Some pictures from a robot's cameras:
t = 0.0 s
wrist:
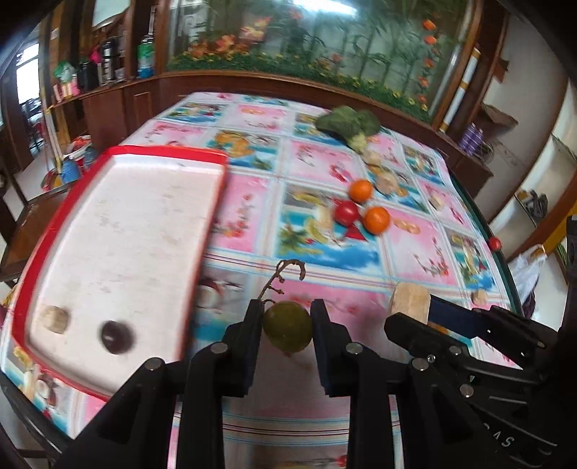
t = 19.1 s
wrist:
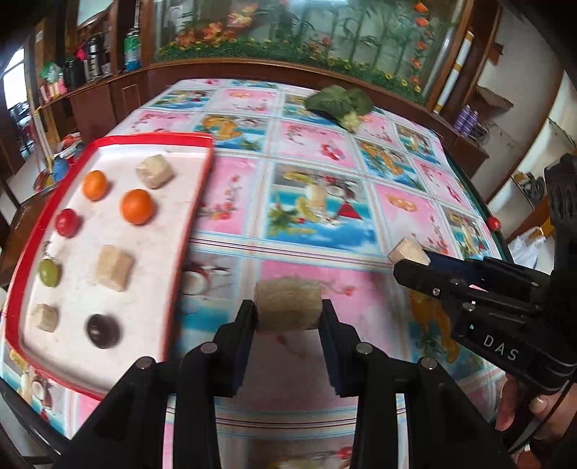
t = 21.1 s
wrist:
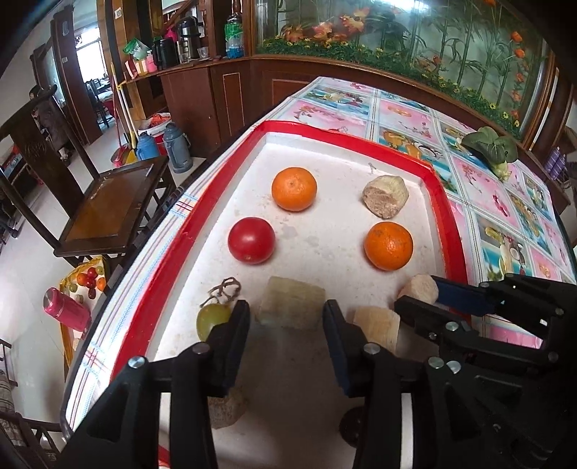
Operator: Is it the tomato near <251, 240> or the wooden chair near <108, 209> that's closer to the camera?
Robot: the tomato
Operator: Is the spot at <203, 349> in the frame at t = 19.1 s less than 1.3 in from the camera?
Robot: nope
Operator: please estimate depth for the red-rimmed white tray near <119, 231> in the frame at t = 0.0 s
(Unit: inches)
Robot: around 7.5 in
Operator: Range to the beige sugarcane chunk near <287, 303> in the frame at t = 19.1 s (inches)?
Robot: around 4.0 in
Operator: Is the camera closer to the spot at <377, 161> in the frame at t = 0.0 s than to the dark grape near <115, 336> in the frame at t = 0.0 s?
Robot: nope
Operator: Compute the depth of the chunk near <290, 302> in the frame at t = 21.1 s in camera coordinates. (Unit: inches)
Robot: around 4.3 in
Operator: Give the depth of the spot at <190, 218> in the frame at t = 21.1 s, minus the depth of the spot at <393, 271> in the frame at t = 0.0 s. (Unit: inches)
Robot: -3.8 in
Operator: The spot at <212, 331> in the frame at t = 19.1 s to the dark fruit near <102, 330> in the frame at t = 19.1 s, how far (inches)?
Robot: around 3.4 in
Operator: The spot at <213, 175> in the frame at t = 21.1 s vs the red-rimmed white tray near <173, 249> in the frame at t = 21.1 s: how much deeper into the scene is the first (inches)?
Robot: around 2.7 in
